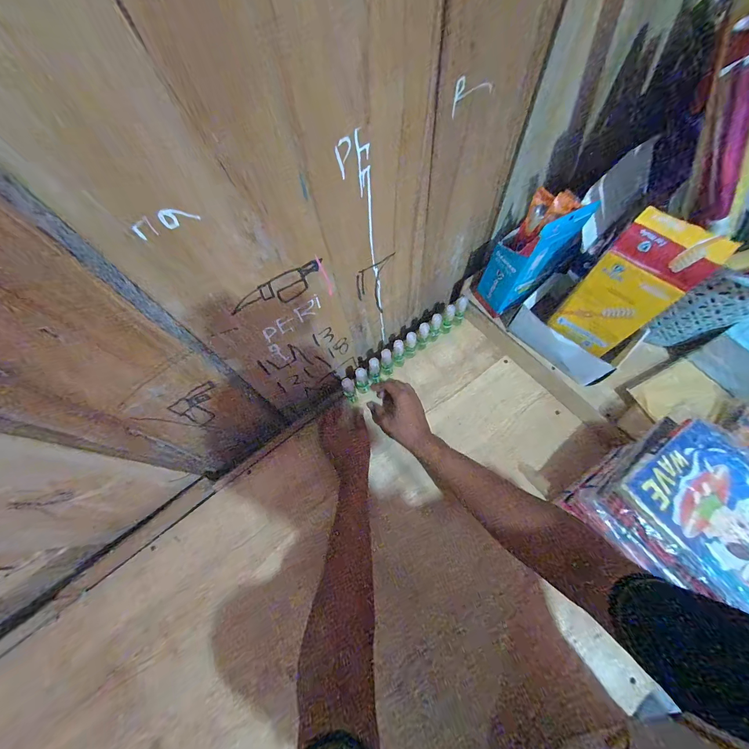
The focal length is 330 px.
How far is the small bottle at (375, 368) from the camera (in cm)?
60.7
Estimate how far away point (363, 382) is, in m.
0.592
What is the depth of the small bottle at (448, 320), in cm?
64.5
